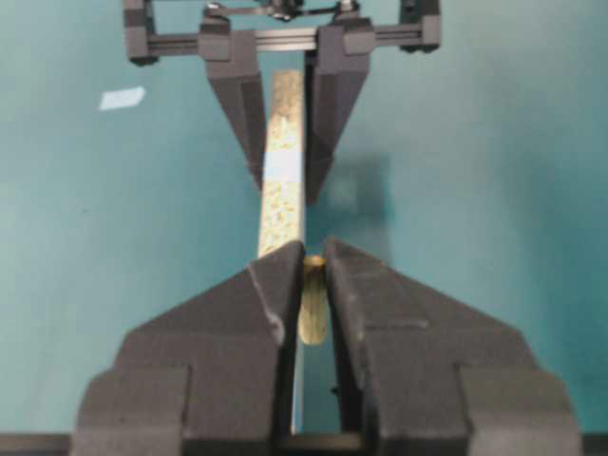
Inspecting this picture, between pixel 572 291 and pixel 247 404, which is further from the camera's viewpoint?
pixel 572 291

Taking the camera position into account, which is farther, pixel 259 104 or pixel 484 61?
pixel 484 61

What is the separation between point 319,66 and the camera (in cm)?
28.7

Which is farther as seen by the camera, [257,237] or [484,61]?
[484,61]

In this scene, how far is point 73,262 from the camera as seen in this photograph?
0.310 m

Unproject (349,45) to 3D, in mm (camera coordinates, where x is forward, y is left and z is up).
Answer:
(283, -22, 87)

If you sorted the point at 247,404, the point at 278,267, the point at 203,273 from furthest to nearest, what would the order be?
1. the point at 203,273
2. the point at 278,267
3. the point at 247,404

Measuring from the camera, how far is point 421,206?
1.008 ft

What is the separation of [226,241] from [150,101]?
148 mm

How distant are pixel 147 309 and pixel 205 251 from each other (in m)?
0.041

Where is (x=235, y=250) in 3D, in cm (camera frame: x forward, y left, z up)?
(30.2, 3.2, -0.7)

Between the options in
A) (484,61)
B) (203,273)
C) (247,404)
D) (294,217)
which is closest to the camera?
(247,404)

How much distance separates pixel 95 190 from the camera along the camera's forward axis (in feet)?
1.143

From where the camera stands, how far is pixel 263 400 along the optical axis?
0.224 feet

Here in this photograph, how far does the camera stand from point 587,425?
22.1cm

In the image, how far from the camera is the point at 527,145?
0.329 meters

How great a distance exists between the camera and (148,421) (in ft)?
0.213

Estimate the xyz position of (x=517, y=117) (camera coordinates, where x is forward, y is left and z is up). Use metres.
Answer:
(0.347, -0.122, 0.067)

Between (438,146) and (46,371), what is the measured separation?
22.6 cm

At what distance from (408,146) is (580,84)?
11.3cm

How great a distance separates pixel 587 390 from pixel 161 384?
20.4 cm

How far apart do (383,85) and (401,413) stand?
0.340m

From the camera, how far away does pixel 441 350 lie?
78 millimetres
